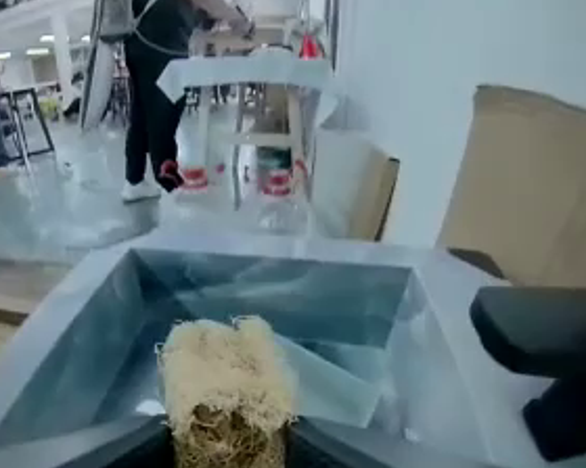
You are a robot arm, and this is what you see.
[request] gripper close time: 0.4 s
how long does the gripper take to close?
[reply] The gripper takes 0.4 s to close.
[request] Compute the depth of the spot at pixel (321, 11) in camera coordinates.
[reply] Maybe 4.780 m.
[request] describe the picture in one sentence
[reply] A wrist camera view shows a beige stringy block in front of an open pale bin, with red-capped clear bottles and a person standing by a table behind it.
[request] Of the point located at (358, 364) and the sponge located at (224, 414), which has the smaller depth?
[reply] That's the sponge.
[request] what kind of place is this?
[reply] It looks like a large indoor workspace with a shiny floor and tables.
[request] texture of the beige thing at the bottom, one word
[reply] Fibrous
